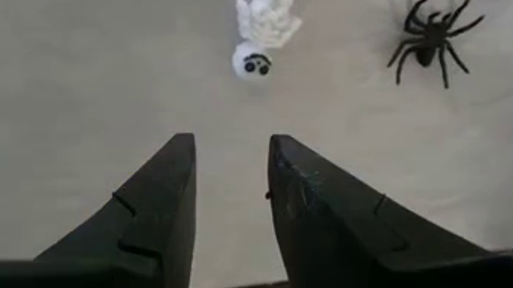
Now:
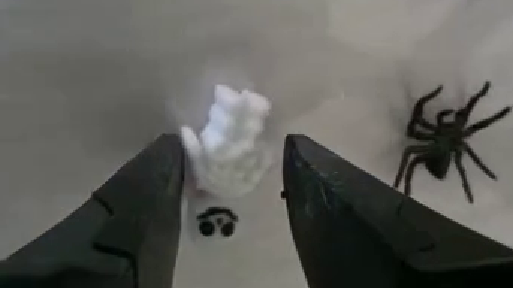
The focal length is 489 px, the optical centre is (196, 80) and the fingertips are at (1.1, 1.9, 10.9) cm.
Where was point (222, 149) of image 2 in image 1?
[264, 12]
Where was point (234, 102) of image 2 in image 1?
out of view
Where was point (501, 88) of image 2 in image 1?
[479, 2]
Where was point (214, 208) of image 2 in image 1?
[255, 53]
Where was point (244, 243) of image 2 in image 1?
[273, 88]
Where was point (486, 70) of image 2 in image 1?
out of view
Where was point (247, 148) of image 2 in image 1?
[281, 14]
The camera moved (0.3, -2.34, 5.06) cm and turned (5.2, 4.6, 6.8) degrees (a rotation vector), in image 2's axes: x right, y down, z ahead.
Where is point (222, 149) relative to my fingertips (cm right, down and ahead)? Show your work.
Same point in image 1: (264, 12)
Lens distortion: small
Corrected for the turn = (264, 12) rotated by (-5.2, -4.6, -6.8) degrees = (218, 52)
Disparity in y = 52 - 149 = -97 px
Pixels from centre = 52 - 80 = -28 px
Depth = (focal length × move down - pixels from centre × move ahead) / disparity = (489 × (-2.34) - (-28) × 5.06) / (-97) = (-1144.26 - (-141.68)) / (-97) = -1002.58 / (-97) = 10.3 cm
Right of the camera = (x - centre x) × depth / focal length = (222 - 196) × 10.3 / 489 = 0.5 cm
Down from the camera = (y - centre y) × depth / focal length = (149 - 80) × 10.3 / 489 = 1.5 cm
Offset = (right, down, depth) - fingertips = (0.5, 1.5, 10.3) - (1.1, 1.9, 10.9) = (-0.6, -0.4, -0.6) cm
Is that point where the fingertips would close? yes
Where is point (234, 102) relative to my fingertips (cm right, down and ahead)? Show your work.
Same point in image 1: out of view, so can't triangulate
Depth by eye ≈ 10.6 cm
Right of the camera = (x - centre x) × depth / focal length = (234 - 196) × 10.6 / 489 = 0.8 cm
Down from the camera = (y - centre y) × depth / focal length = (102 - 80) × 10.6 / 489 = 0.5 cm
Offset = (right, down, depth) - fingertips = (0.8, 0.5, 10.6) - (1.1, 1.9, 10.9) = (-0.3, -1.4, -0.3) cm
Is that point where the fingertips would close? maybe
